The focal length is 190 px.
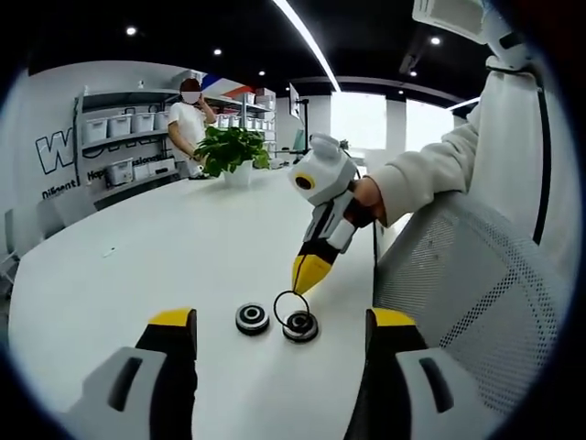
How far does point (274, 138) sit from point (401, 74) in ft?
12.158

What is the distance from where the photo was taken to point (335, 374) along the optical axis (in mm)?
157

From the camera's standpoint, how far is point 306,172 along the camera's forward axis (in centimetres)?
23.2

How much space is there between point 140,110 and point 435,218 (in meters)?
3.100

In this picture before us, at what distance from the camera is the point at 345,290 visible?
283 mm

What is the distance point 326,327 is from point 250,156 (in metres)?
0.788

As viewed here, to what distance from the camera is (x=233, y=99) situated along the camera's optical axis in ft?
9.878

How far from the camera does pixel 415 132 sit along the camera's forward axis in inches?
160.63

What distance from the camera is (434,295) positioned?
173 millimetres

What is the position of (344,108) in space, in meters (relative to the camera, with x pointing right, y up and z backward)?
(1.586, 3.254, -4.639)

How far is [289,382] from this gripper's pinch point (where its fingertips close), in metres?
0.111

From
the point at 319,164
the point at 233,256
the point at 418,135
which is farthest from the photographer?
the point at 418,135

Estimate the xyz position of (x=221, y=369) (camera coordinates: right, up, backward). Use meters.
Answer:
(-0.074, -0.159, -0.158)

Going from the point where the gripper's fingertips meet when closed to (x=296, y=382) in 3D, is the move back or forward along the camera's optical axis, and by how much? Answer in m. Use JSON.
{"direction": "forward", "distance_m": 0.035}

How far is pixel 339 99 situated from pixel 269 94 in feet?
6.821

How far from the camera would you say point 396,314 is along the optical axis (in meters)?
0.090

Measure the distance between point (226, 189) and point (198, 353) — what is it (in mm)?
775

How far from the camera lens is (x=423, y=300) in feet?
0.613

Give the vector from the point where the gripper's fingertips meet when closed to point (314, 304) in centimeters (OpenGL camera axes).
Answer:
(3.3, -5.7, -14.3)

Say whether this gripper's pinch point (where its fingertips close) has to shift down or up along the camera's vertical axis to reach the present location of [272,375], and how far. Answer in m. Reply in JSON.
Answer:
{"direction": "down", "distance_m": 0.102}

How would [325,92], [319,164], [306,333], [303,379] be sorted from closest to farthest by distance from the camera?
[303,379] < [306,333] < [319,164] < [325,92]

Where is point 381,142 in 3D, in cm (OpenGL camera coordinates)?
(253.7, 222.0, -455.0)

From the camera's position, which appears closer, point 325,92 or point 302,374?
point 302,374

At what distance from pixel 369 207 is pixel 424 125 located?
5834 millimetres

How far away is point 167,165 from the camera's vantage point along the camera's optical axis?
2.135 meters

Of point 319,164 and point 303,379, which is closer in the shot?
point 303,379

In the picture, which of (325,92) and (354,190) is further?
(325,92)
